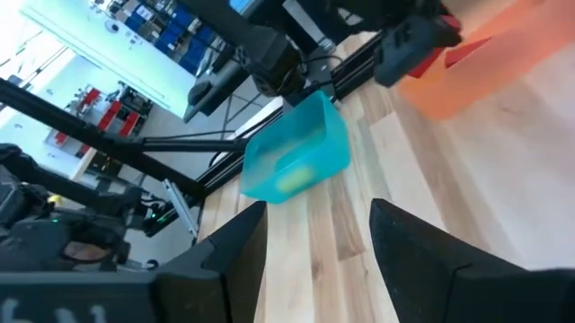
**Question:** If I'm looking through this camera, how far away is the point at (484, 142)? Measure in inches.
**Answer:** 11.9

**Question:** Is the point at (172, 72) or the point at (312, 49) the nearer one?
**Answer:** point at (312, 49)

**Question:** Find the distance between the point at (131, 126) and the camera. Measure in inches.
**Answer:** 190.9

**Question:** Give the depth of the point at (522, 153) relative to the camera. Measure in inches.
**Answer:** 10.7

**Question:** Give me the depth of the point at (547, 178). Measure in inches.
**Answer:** 9.7

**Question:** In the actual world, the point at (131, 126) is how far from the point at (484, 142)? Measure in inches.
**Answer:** 212.8

